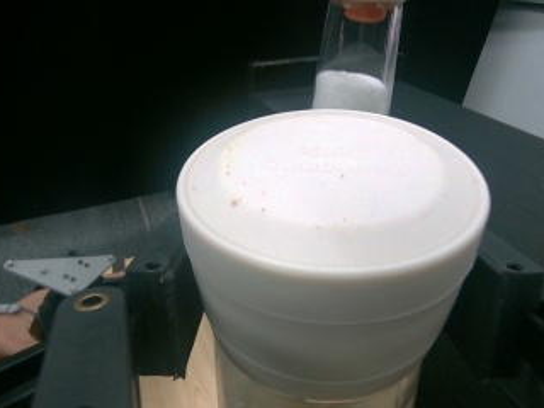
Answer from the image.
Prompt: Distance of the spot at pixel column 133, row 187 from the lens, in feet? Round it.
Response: 6

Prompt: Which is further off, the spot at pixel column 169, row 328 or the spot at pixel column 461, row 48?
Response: spot at pixel column 461, row 48

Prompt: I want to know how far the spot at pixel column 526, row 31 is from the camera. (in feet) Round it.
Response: 4

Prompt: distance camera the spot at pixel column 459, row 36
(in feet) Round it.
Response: 5

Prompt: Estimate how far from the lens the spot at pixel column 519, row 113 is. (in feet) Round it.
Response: 5

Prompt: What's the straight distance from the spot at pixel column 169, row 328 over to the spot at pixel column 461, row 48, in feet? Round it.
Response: 5

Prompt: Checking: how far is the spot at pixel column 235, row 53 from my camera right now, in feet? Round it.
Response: 5

